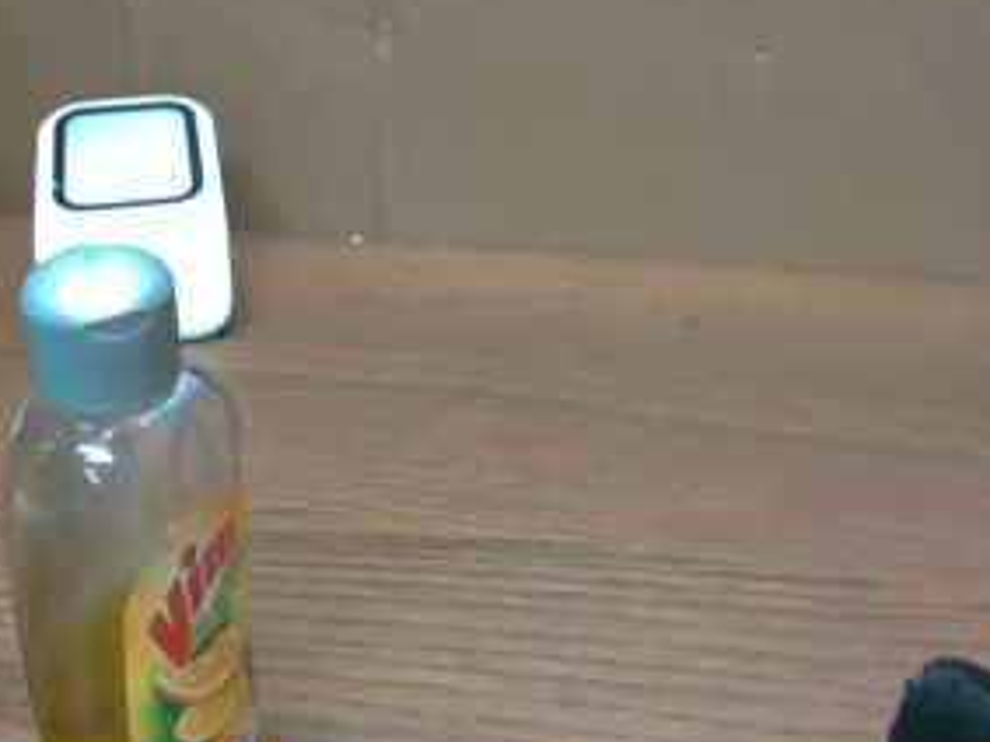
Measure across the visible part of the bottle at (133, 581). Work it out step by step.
Real size ≈ 5.0 cm
Edges: (15, 594), (244, 570)
Size in the image = √((244 - 15)² + (594 - 570)²) = 230 px
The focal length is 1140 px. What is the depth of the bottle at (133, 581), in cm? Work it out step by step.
Depth = focal length · real size / size in the image = 1140 · 5.0 / 230 = 24.8 cm
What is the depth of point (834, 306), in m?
0.564
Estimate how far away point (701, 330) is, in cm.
54.5
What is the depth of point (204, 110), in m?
0.592
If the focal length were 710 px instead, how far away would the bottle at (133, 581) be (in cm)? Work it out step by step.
Depth = focal length · real size / size in the image = 710 · 5.0 / 230 = 15.4 cm
